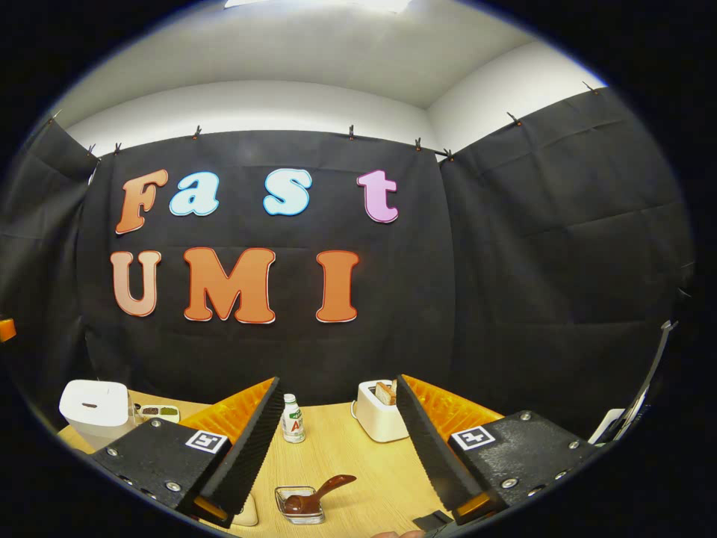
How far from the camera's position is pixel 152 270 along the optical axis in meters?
0.708

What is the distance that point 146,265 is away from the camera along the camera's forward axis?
69.8 cm

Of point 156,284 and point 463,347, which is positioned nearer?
point 156,284

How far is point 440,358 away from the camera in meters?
1.038

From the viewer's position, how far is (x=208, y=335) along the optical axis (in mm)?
763

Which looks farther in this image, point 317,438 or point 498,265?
point 498,265

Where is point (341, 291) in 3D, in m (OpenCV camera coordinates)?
(-0.065, 0.101, 0.936)

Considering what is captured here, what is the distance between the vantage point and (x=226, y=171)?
33.02 inches

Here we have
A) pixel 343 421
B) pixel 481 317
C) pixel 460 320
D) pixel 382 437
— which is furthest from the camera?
pixel 460 320

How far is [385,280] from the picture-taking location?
99.5 centimetres

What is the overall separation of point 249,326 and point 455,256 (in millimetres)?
970

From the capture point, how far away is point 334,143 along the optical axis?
3.280ft

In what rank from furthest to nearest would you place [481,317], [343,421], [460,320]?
[460,320] → [481,317] → [343,421]

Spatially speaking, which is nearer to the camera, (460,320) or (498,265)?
(498,265)

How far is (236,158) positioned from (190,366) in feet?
3.391

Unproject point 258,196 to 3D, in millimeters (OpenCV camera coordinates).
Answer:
(-400, -338, 873)

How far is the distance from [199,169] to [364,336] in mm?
1092

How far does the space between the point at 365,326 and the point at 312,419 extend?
0.468 meters

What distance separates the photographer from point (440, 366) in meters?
1.036

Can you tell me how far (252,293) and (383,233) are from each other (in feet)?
1.966

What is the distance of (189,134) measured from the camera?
81.7cm

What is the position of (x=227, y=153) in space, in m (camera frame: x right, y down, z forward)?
(-0.572, -0.598, 0.845)

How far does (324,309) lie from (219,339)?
43.9 centimetres
